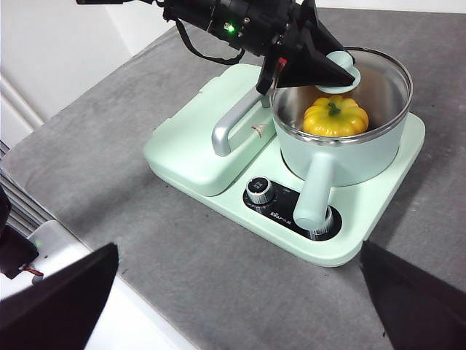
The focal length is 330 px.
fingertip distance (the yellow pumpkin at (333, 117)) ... 0.33 m
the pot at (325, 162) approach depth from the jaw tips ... 0.24 m
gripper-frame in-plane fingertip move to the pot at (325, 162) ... right: 0.10 m, down: 0.05 m
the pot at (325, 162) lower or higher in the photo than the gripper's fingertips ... higher
